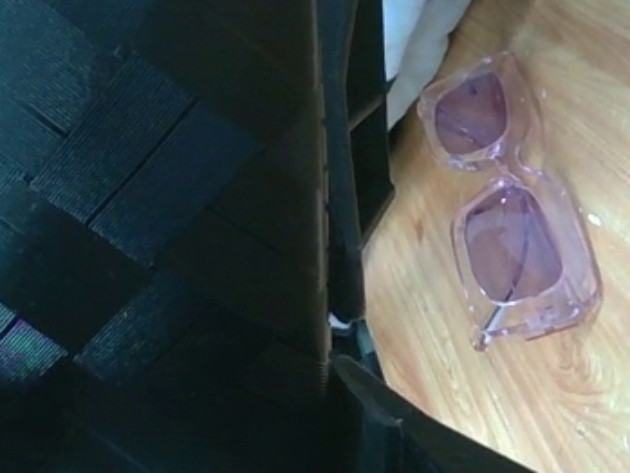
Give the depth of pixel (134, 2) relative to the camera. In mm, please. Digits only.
92
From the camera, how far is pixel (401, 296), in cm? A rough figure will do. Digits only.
52
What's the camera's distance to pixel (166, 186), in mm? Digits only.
101
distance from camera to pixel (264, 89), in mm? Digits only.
99
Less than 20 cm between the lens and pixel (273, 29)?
yes
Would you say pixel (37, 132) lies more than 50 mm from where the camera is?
yes
